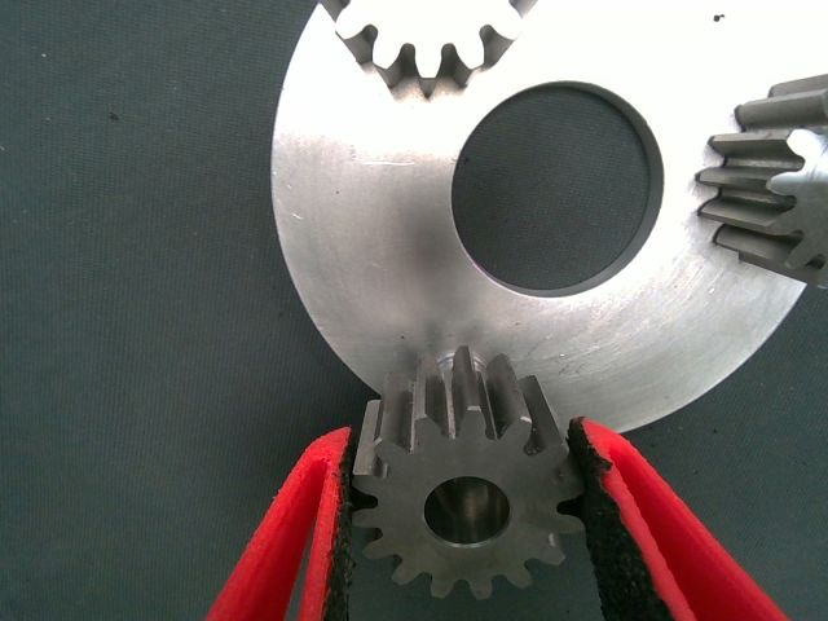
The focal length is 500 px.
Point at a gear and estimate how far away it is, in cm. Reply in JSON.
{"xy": [463, 465], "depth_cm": 8.4}
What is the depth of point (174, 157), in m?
0.12
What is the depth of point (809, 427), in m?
0.15
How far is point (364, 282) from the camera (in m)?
0.13
